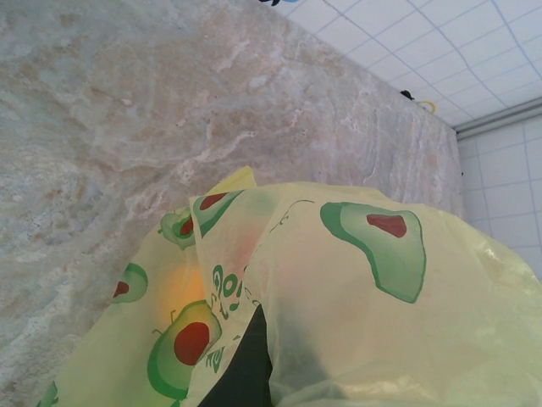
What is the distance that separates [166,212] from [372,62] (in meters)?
0.487

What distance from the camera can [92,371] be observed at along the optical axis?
0.225 metres

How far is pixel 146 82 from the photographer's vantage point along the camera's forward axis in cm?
32.0

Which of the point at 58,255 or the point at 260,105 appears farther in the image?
the point at 260,105

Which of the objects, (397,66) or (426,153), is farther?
(426,153)

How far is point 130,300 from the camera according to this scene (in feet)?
0.826

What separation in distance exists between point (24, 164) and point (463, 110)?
33.22 inches

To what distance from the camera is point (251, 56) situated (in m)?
0.416

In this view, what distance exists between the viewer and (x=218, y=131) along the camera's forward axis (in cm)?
36.4

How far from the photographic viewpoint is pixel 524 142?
0.740m

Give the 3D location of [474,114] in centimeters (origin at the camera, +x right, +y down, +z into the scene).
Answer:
(48.6, -21.6, 78.0)

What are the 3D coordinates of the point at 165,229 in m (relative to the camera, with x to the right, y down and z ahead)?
(-0.092, 0.021, 0.291)

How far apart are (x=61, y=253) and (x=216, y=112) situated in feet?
0.678

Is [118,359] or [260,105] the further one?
[260,105]

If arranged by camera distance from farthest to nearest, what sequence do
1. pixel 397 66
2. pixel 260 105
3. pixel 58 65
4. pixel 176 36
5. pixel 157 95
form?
pixel 397 66 > pixel 260 105 > pixel 176 36 > pixel 157 95 > pixel 58 65

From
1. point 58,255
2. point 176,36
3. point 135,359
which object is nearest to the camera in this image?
point 135,359

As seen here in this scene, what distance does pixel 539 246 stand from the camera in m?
0.690

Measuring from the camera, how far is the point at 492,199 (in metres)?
0.770

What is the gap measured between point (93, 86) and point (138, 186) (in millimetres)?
95

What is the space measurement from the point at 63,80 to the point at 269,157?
221 millimetres

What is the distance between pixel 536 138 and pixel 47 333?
0.926 meters

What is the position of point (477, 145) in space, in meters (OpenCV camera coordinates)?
(0.513, -0.147, 0.813)

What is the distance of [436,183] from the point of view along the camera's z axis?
68.3cm
